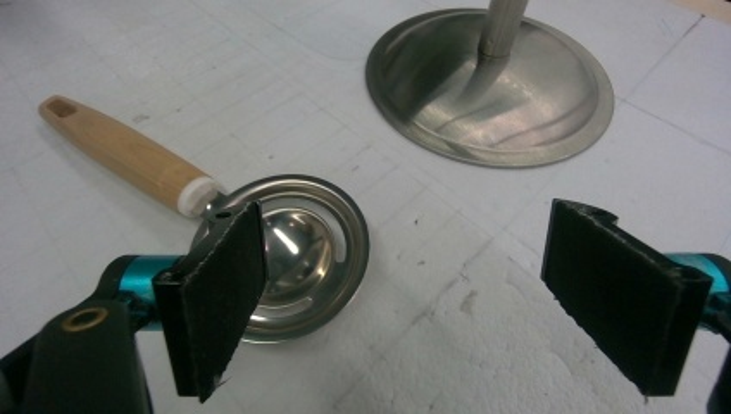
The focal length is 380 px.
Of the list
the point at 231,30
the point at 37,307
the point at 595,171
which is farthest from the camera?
the point at 231,30

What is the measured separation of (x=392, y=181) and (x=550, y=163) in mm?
82

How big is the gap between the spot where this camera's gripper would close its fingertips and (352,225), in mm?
46

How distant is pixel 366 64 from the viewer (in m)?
0.23

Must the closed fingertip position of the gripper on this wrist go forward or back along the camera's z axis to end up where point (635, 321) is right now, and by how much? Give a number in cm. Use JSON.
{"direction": "back", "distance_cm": 4.0}

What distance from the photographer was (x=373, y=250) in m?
0.16

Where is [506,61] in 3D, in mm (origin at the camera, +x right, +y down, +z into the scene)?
(83, -85, 219)

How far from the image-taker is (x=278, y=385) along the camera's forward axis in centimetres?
13.1

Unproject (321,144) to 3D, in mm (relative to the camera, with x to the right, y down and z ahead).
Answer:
(-23, -33, 197)

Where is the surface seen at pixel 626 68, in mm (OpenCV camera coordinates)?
(166, -88, 235)

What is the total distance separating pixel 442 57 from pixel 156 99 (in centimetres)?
17.2

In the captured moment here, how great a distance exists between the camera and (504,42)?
209 mm

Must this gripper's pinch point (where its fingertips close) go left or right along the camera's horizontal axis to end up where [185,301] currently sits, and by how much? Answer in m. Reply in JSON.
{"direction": "left", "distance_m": 0.038}

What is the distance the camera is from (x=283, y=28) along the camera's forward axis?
259 mm

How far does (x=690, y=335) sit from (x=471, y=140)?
14.0cm

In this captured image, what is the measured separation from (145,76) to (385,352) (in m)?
0.22

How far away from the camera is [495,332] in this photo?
14.1 cm

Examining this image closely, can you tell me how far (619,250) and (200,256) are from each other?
0.08 meters

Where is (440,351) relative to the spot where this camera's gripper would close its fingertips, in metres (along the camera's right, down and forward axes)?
(0.019, 0.047, 0.025)

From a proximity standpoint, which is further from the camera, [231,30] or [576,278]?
[231,30]

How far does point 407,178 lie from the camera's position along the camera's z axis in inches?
7.22

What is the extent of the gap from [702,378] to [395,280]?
112mm

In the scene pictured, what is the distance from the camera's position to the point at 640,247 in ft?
0.24

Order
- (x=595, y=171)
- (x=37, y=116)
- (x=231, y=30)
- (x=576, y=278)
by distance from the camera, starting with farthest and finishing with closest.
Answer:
(x=231, y=30)
(x=37, y=116)
(x=595, y=171)
(x=576, y=278)

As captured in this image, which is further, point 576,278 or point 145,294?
point 576,278

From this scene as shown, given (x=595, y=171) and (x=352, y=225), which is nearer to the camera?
(x=352, y=225)

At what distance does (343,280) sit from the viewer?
14.5 centimetres
